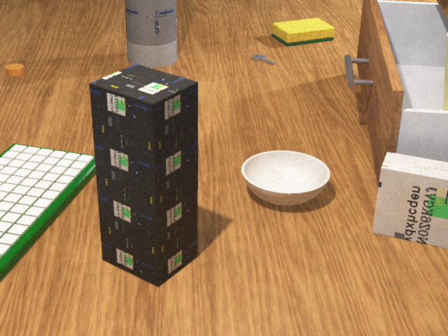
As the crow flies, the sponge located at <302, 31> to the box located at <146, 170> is 77.8 cm.
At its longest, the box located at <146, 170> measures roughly 21.4 cm.
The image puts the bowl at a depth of 91.6 cm.
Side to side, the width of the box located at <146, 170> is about 10.0 cm.
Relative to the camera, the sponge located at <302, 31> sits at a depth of 137.0 cm.
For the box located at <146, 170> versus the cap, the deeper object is the cap.
